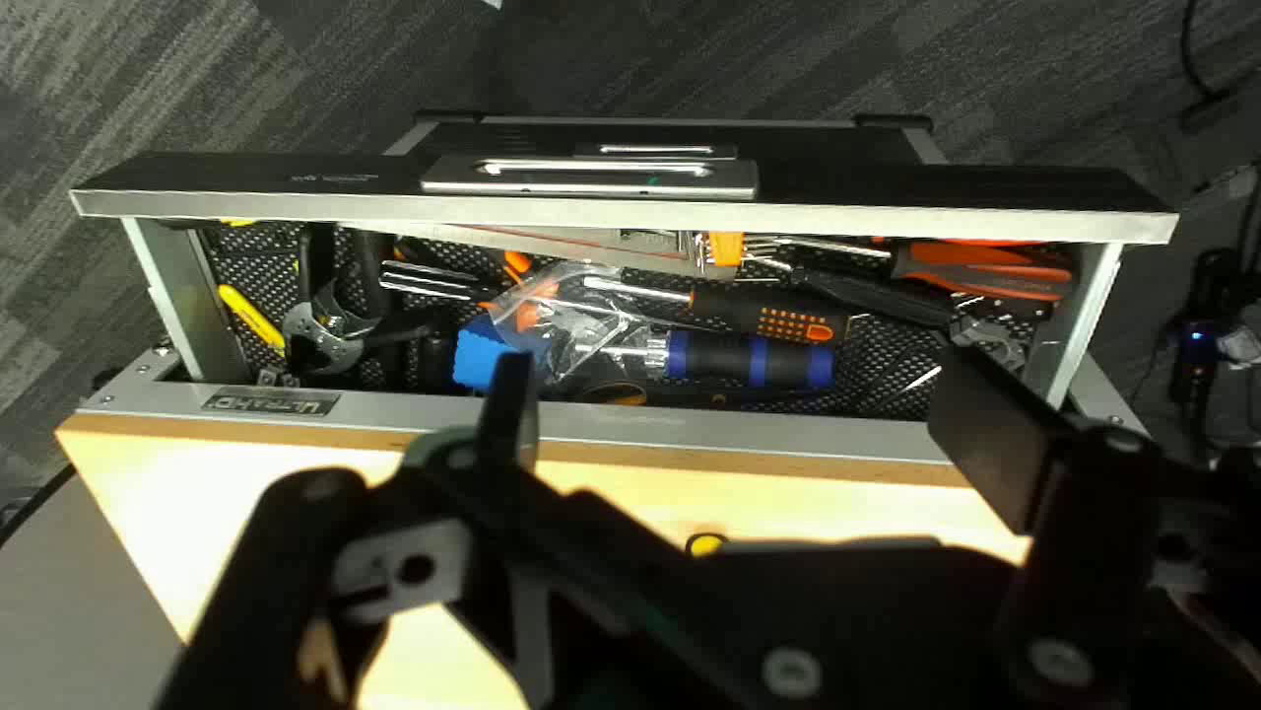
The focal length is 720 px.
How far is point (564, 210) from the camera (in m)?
0.457
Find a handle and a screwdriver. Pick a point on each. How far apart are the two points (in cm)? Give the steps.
Handle: pixel (895, 302), depth ≈ 50.2 cm
Screwdriver: pixel (776, 314), depth ≈ 52.2 cm
Difference in the image plane ≈ 7.8 cm
Depth difference = 52.2 - 50.2 = 2.0 cm
Total distance = √(difference in the image plane² + depth difference²) = √(7.8² + 2.0²) = 8.1 cm
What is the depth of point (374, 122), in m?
1.367
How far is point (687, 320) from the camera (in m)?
0.543
